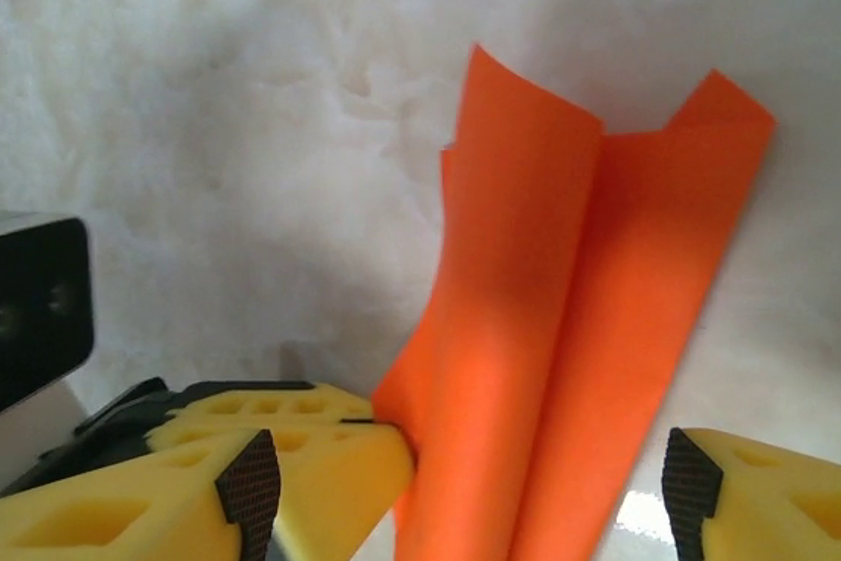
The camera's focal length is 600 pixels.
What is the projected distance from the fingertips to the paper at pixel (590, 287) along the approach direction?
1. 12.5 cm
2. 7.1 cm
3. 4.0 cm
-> 3.
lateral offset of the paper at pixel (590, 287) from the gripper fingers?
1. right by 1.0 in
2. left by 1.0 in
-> 1.
